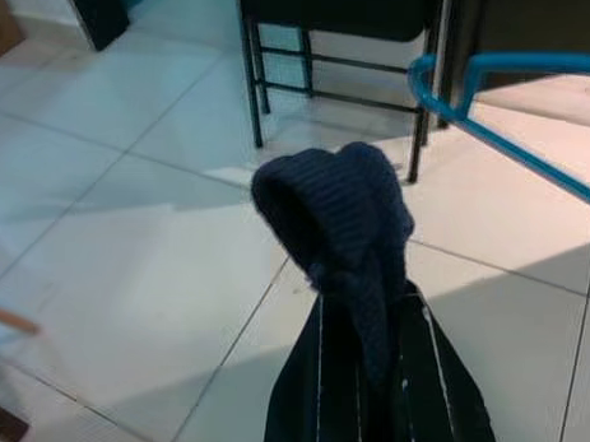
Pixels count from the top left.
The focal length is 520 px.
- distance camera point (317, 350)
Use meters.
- ~0.074 meters.
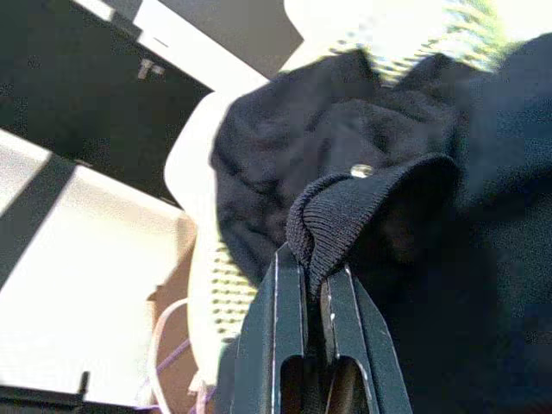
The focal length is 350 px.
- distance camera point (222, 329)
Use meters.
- ~0.262 meters.
